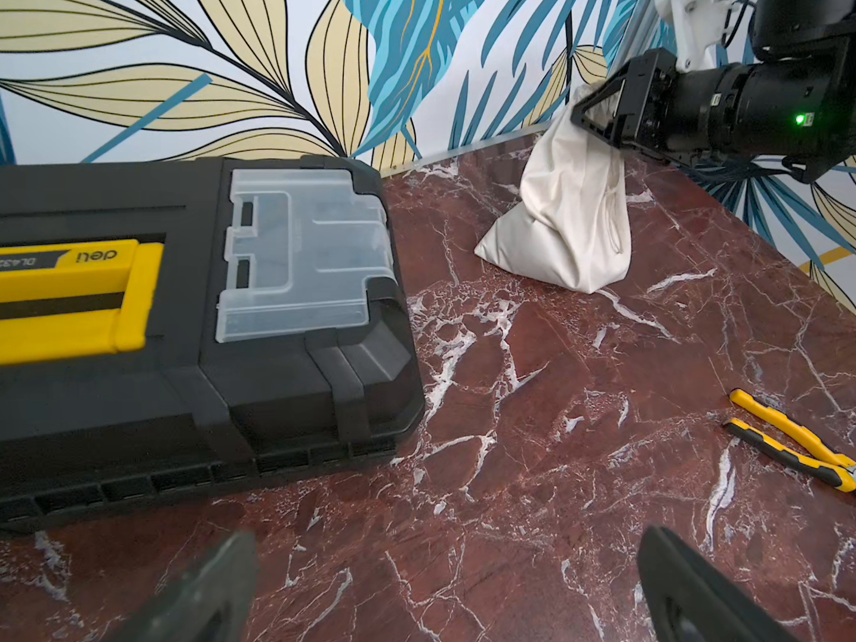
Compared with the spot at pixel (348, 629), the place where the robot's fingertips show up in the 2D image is higher.
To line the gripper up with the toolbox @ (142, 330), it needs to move 16 centimeters left.
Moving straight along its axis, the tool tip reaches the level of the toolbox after 12 centimeters.
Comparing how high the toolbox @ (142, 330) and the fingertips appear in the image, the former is higher.
